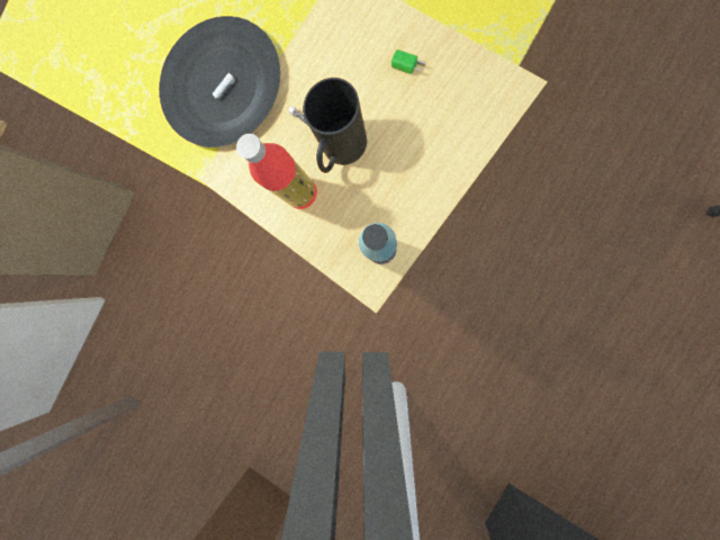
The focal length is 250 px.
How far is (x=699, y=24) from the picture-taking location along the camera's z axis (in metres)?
1.149

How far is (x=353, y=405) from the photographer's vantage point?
1319 mm

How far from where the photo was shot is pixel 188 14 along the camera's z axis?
0.518 m

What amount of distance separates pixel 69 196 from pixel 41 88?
1016 millimetres

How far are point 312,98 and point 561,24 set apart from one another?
5.368 ft

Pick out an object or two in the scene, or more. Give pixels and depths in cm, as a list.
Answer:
- charger [405,62]: 43.5 cm
- battery [224,87]: 48.4 cm
- mug [333,115]: 44.2 cm
- bolt [297,114]: 46.6 cm
- bottle [377,241]: 30.0 cm
- plate [207,70]: 50.3 cm

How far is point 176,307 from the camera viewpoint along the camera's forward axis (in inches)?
58.14

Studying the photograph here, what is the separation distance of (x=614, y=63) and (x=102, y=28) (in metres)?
1.915

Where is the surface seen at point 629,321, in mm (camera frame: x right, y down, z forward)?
(1224, 233, 1156)

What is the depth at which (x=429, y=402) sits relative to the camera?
1268mm

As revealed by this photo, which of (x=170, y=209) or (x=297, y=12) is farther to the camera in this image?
(x=170, y=209)

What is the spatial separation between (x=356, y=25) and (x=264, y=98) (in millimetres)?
214

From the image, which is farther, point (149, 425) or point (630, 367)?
point (149, 425)

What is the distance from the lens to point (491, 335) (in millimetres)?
1236

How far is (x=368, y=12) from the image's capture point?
46.5cm

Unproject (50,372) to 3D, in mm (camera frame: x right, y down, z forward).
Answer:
(-1779, 591, 1461)

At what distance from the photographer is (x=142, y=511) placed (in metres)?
1.473
